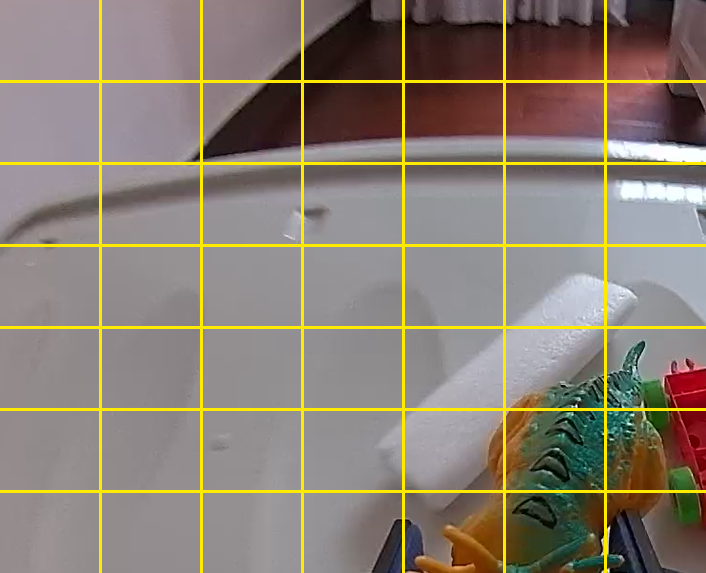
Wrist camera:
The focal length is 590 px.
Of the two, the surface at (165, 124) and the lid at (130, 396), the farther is the surface at (165, 124).
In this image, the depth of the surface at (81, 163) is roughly 83.1 centimeters.
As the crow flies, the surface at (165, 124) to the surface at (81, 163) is 23.2 centimeters.
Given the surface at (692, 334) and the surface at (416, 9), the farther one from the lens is the surface at (416, 9).
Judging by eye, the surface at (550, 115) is 119.1 centimeters from the camera.
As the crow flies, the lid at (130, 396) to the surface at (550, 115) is 114.2 centimeters.
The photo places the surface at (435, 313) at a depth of 26.1 centimeters.
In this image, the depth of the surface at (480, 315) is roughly 25.3 centimeters.
